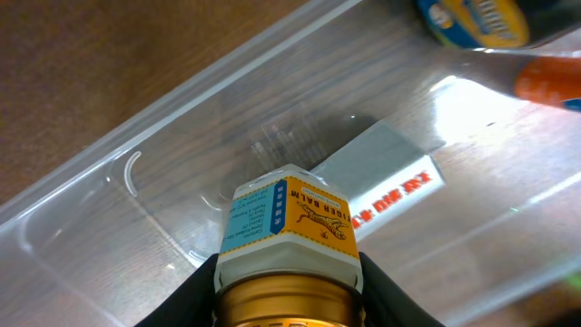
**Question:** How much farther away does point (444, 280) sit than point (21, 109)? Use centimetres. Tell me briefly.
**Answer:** by 9.2 centimetres

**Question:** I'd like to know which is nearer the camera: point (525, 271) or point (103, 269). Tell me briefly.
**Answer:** point (103, 269)

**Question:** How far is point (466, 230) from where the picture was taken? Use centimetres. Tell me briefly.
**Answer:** Looks like 23.5 centimetres.

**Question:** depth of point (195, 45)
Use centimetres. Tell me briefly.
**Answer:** 16.1 centimetres, roughly.

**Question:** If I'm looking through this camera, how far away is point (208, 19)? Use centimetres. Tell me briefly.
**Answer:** 15.6 centimetres, roughly.

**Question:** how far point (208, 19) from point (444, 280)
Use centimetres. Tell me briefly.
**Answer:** Approximately 27.1 centimetres.

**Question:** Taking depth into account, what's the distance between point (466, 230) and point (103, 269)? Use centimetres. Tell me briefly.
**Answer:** 27.8 centimetres

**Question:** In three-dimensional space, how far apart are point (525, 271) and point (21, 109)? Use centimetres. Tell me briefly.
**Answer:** Around 39.6 centimetres, point to point.

